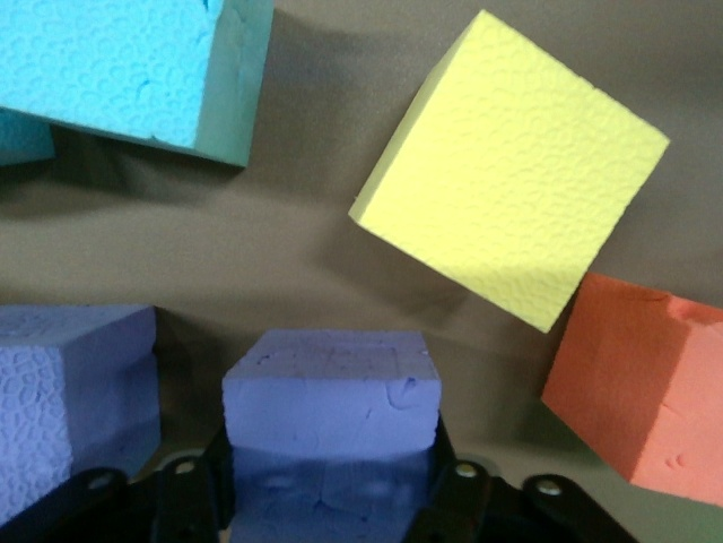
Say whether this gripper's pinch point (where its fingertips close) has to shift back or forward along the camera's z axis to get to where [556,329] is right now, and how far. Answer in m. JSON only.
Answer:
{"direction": "forward", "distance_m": 0.020}

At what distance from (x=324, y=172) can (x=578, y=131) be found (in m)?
0.091

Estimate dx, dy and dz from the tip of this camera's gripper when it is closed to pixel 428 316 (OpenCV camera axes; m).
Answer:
(0.036, -0.046, 0.015)

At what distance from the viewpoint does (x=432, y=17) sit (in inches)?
6.34

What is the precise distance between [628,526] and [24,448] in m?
0.243

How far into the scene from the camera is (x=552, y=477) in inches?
4.21

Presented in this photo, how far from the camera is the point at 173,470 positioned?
11.3cm

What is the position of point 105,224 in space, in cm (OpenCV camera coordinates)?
(-9.9, -2.0, 16.6)

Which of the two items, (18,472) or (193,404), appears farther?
(193,404)

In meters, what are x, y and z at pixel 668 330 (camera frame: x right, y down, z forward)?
(0.092, 0.016, 0.132)

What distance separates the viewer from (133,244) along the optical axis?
168 mm

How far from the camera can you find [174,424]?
0.180 metres

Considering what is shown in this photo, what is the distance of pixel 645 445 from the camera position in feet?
0.426

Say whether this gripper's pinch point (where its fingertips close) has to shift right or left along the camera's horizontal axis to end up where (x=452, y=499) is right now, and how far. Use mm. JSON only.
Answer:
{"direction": "right", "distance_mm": 30}

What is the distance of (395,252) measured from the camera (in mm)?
174

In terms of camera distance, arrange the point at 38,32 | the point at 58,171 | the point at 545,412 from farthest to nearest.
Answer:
the point at 545,412
the point at 58,171
the point at 38,32

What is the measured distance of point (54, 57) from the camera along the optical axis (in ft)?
0.332

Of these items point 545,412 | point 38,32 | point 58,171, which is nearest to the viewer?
point 38,32

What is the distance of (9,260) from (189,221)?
7.0 centimetres

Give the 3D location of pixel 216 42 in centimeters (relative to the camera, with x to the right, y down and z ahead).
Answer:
(-3.6, -5.7, 10.5)

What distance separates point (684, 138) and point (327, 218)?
146 millimetres

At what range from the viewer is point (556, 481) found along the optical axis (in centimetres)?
10.5

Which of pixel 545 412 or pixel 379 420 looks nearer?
pixel 379 420

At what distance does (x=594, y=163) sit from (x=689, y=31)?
0.110 meters

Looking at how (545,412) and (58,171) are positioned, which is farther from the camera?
(545,412)

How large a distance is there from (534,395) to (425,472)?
0.280 ft

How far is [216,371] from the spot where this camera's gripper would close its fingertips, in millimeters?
57
